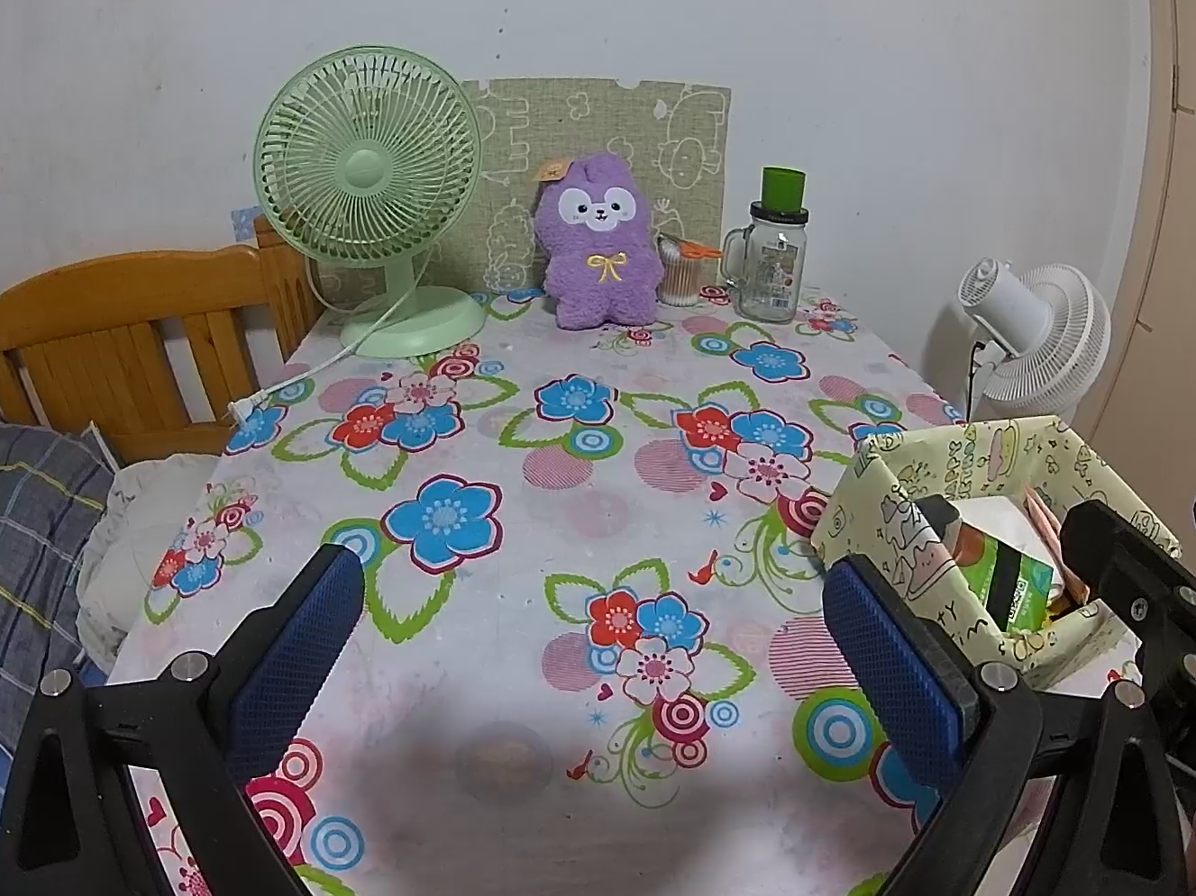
**Left or right: which way does the green lid travel to reach the purple plush toy in this shot?**
left

**Is a gripper opening of 10cm wide enough to fit around the purple plush toy?**
no

**Answer farther or closer: relative to the camera, which way must the cotton-swab cup move to reach the green desk fan?**
closer

**what sideways direction should the green desk fan move in to be centred in the image horizontally?**
right

**The cotton-swab cup is where the green desk fan has to end up. Which way does it move, left or right?**
right

